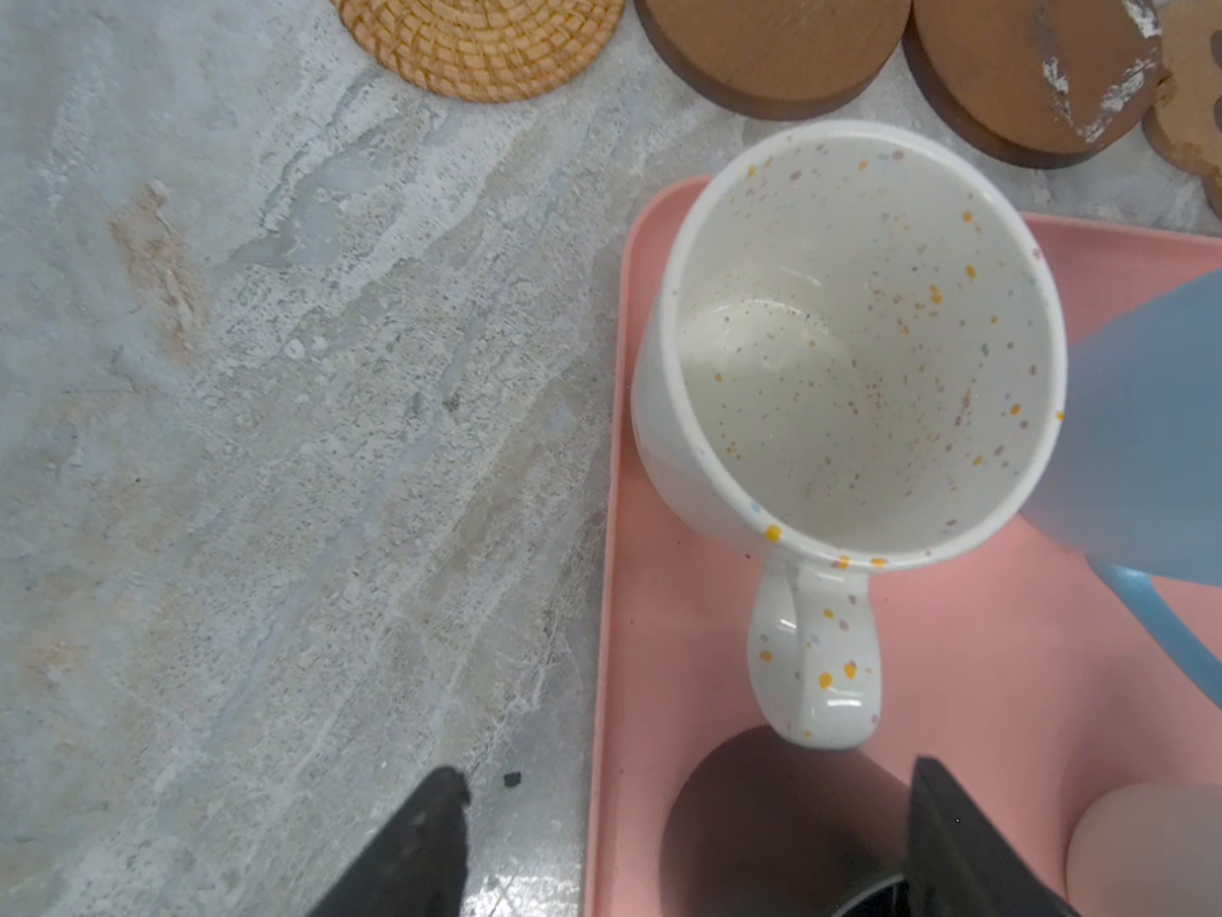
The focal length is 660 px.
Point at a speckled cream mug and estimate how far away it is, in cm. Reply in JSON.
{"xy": [852, 359], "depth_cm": 22.8}
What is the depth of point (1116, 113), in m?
0.263
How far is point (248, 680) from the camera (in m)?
0.196
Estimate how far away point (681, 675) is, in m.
0.211
